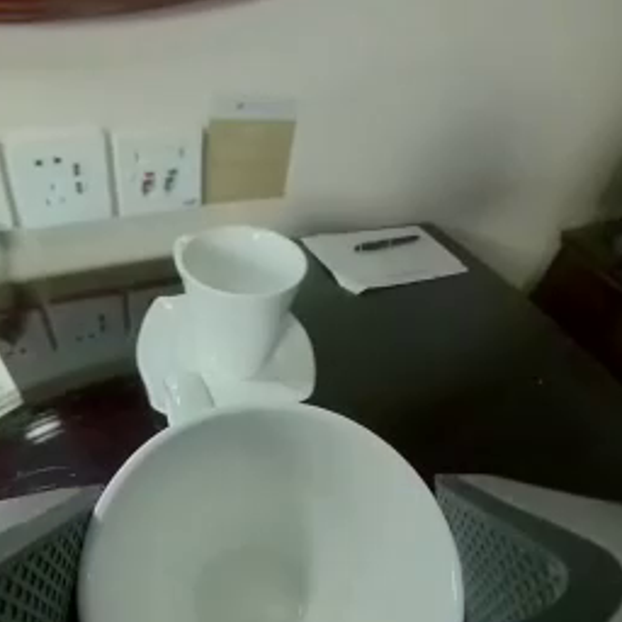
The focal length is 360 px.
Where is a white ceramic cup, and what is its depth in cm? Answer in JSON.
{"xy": [244, 275], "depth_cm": 27.6}
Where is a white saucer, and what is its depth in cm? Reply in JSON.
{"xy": [164, 353], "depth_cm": 28.0}
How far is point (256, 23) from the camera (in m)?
0.295
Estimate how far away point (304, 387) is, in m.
0.274
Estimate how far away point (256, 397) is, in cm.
26.1
